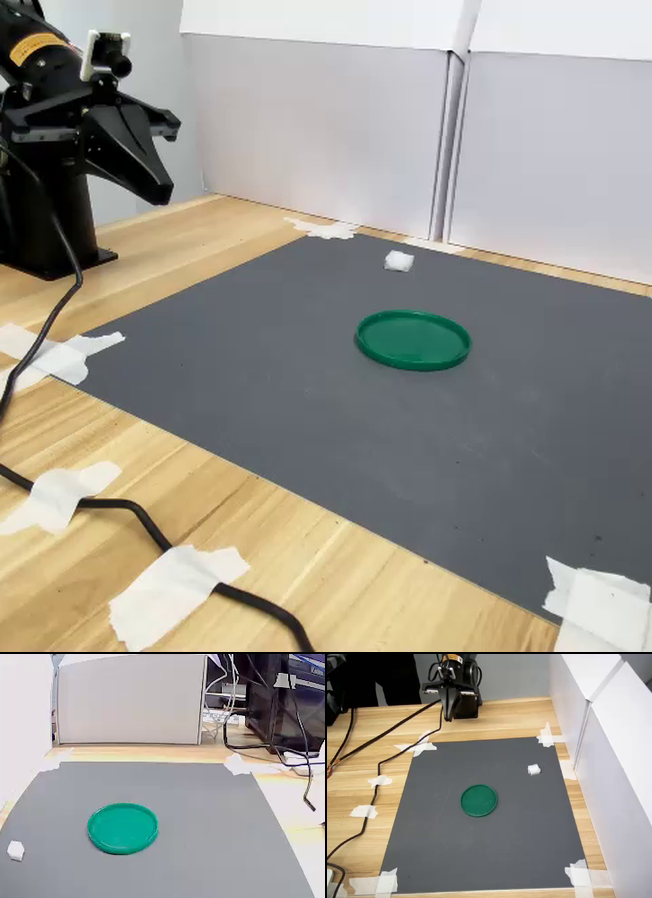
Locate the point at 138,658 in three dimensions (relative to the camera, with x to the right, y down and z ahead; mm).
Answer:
(-58, -233, 450)

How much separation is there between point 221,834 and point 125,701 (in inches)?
13.57

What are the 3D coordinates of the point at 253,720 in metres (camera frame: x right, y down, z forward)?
(0.222, -0.138, 0.592)

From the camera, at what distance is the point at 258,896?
188 mm

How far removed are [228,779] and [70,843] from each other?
259 millimetres

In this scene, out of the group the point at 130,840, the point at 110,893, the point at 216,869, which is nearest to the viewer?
the point at 110,893

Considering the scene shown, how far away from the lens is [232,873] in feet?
0.720

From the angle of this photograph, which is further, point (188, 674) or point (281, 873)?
point (188, 674)

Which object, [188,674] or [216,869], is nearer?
[216,869]

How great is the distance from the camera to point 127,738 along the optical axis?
536mm

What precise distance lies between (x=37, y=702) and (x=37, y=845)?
1.066ft

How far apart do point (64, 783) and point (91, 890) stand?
0.741ft

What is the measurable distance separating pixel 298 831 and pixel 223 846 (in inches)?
3.88

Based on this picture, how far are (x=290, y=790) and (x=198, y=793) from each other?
143mm

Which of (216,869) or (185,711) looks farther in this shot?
(185,711)

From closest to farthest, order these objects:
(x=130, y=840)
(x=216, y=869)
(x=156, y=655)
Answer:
1. (x=216, y=869)
2. (x=130, y=840)
3. (x=156, y=655)

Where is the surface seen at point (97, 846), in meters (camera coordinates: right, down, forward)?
(-0.074, 0.076, 0.255)

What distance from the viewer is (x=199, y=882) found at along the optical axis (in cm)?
21.3

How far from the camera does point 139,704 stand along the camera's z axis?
49.8cm

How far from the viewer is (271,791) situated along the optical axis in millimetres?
349

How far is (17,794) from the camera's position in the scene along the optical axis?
0.350m

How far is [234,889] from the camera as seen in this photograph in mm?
201

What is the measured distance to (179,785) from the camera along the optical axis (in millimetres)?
375
